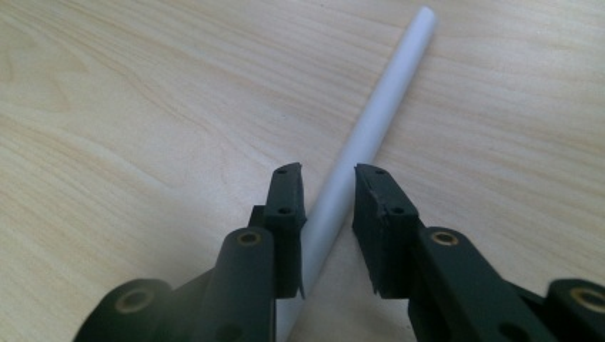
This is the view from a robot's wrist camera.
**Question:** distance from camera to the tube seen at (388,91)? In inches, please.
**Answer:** roughly 5.1in

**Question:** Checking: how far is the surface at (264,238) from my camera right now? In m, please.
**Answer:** roughly 0.068m

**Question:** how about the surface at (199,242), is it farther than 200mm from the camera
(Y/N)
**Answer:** N

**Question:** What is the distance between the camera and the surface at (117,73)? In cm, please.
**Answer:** roughly 15.3cm

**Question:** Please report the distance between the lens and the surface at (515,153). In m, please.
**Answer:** roughly 0.123m

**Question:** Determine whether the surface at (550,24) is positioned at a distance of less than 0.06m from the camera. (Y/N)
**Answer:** N

